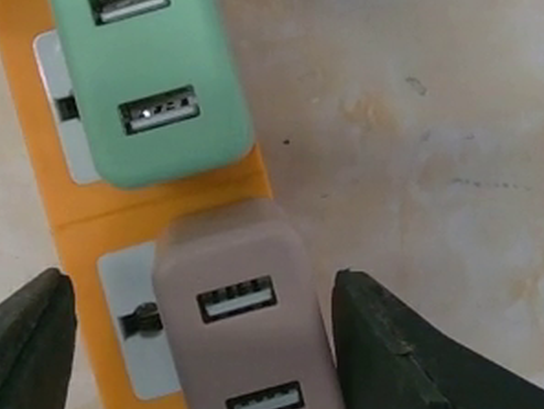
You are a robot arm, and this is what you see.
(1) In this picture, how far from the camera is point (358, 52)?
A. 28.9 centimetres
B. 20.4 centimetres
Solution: B
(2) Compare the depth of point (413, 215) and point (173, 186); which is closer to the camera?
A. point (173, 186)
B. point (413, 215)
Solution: A
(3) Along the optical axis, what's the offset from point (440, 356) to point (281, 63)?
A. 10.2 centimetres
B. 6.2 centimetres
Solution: A
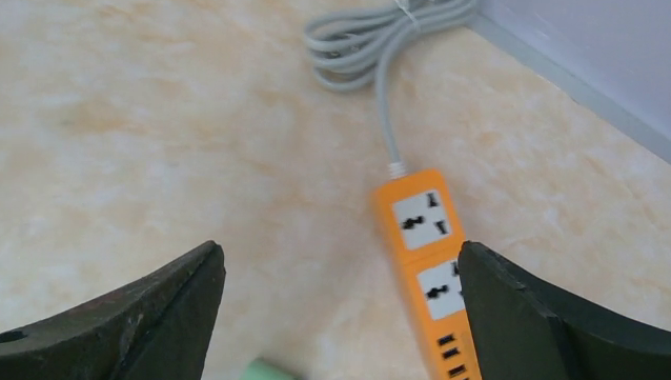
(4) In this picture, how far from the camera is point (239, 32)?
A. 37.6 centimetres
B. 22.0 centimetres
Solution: A
